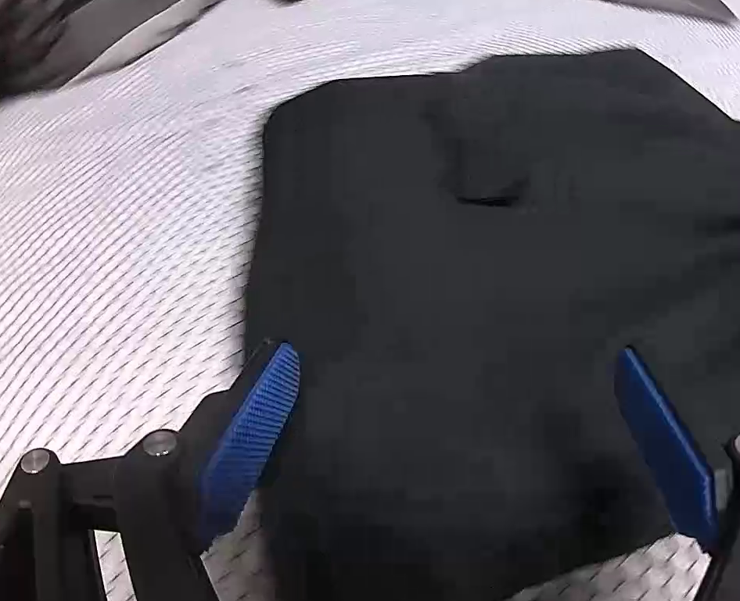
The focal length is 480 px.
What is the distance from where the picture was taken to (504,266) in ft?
0.552

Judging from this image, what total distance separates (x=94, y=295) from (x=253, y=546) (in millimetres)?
139

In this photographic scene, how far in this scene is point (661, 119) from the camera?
0.674ft

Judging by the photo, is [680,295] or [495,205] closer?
[680,295]

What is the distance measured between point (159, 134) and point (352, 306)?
0.216 metres

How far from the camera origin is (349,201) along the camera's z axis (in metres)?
0.194

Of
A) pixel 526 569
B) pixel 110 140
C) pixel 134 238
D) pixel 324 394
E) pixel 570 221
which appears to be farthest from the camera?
pixel 110 140

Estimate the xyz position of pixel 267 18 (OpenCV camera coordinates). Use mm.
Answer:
(-112, -270, 412)

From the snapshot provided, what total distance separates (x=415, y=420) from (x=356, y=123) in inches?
6.05

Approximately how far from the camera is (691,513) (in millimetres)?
62

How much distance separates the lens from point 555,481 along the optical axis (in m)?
0.119

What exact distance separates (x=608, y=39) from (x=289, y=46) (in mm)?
283

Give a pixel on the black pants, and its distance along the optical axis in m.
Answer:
[547, 318], 0.153 m

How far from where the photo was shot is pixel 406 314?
6.23 inches

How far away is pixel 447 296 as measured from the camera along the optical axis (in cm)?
16.2

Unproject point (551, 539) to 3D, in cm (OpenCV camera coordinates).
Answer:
(4.4, 6.6, 11.1)

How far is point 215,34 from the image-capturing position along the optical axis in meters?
0.397

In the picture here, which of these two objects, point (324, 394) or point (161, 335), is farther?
point (161, 335)
